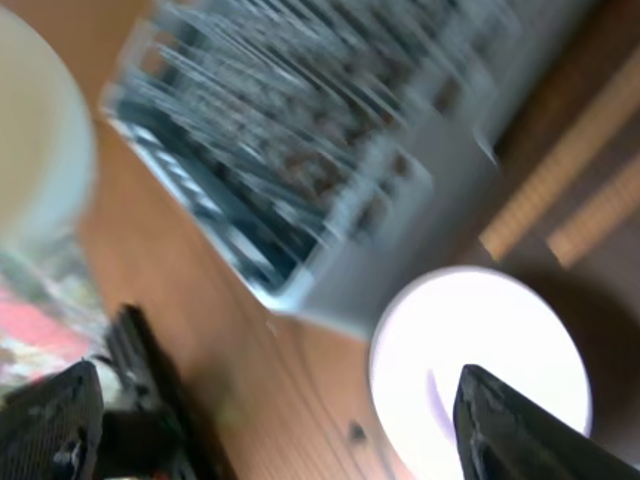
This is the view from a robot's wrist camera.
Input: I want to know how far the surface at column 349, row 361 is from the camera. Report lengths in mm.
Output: 390
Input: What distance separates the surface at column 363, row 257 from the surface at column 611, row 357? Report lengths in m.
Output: 0.149
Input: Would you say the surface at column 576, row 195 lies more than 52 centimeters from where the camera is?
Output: no
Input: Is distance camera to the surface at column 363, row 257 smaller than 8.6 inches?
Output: no
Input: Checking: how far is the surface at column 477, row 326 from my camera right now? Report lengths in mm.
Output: 312
